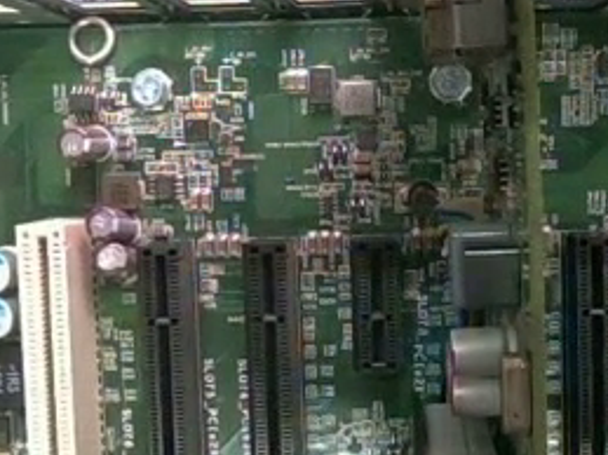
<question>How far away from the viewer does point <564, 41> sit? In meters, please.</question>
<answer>0.173 m</answer>
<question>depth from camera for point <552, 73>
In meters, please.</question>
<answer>0.174 m</answer>
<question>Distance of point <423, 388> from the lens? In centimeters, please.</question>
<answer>18.2 cm</answer>
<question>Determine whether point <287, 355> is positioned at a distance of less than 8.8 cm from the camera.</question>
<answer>No</answer>
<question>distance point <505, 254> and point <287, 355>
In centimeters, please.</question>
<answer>6.9 cm</answer>
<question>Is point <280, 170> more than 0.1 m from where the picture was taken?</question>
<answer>Yes</answer>
